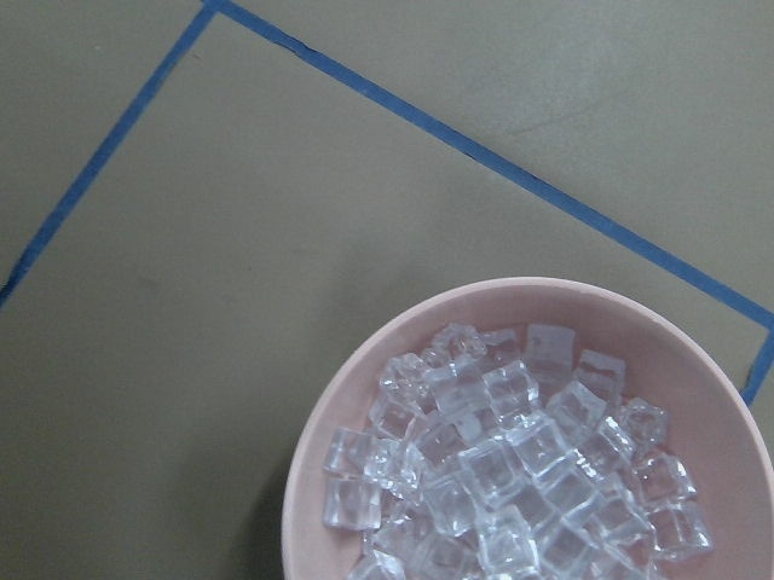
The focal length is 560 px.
Q1. Grasp planning: width of the ice @ (353, 508)? A rough figure will do.
A1. 0.03 m

Q2. Let me know the depth of the ice @ (353, 508).
[A] 0.16 m
[B] 0.27 m
A2. B

Q3. Which is more close to camera, the blue tape grid @ (114, 139) or the pink bowl @ (714, 435)?
[A] the pink bowl
[B] the blue tape grid
A3. A

